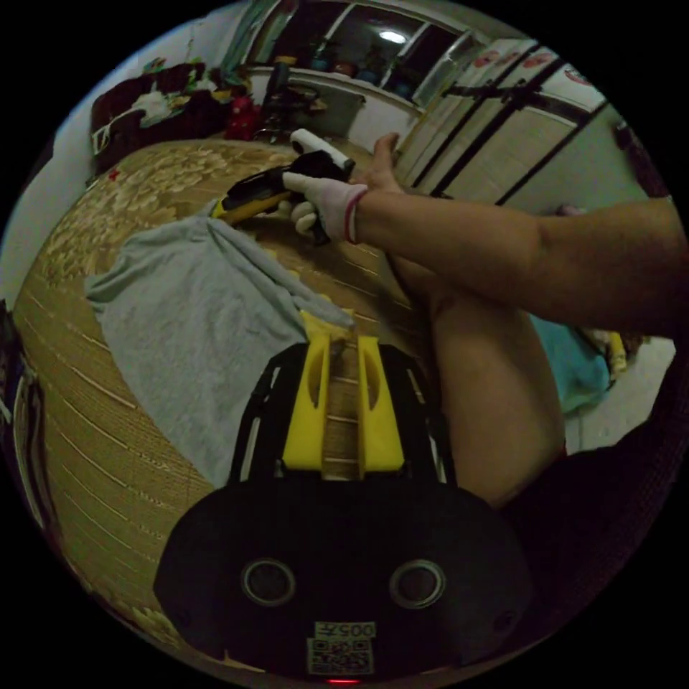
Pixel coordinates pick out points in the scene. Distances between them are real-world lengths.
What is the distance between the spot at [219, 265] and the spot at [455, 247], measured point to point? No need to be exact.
34 cm
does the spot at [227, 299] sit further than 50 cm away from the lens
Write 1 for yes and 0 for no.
0
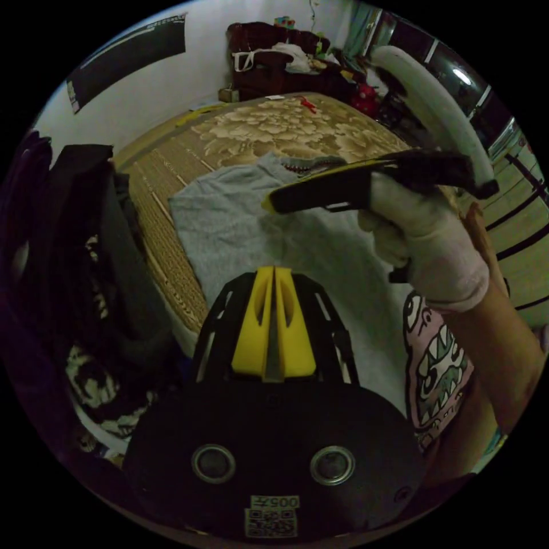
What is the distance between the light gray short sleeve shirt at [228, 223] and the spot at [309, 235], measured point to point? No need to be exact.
14 cm
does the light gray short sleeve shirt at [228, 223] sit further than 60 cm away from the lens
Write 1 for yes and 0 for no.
0
